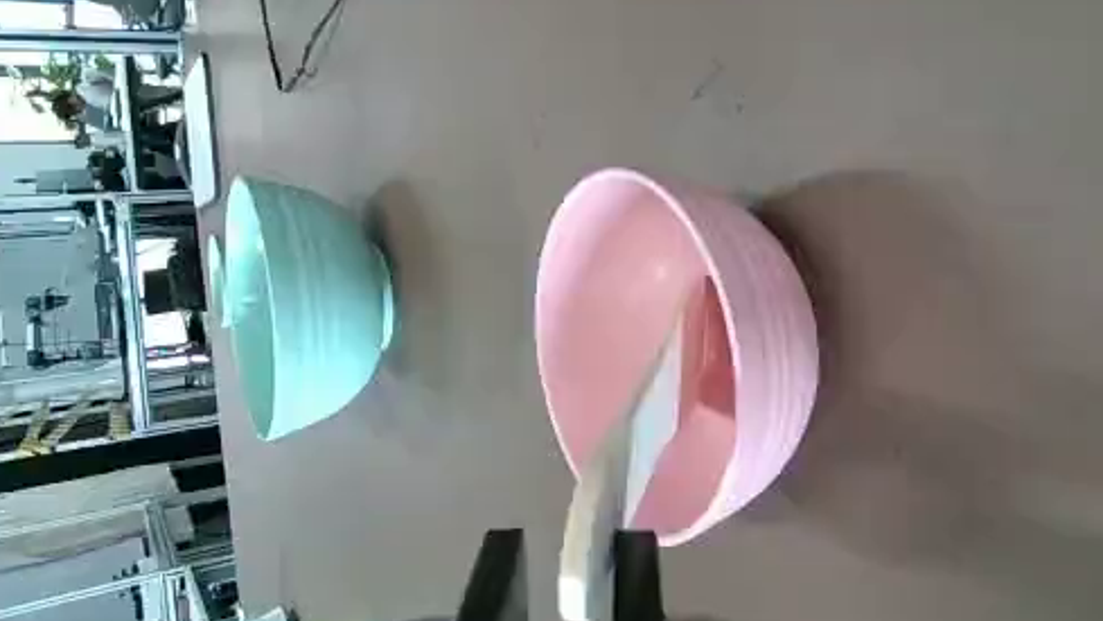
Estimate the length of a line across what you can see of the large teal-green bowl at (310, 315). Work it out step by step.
True size ≈ 16.7 cm
Opposite edges: (302, 189), (314, 421)
Size in pixels = sqrt((314 - 302)^2 + (421 - 189)^2) = 232 px
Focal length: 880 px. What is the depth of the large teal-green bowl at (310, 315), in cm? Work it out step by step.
Distance from the camera = focal length * true size / size in pixels = 880 * 16.7 / 232 = 63.3 cm
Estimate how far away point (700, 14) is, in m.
0.321
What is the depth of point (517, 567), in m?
0.151
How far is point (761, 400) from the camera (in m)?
0.235
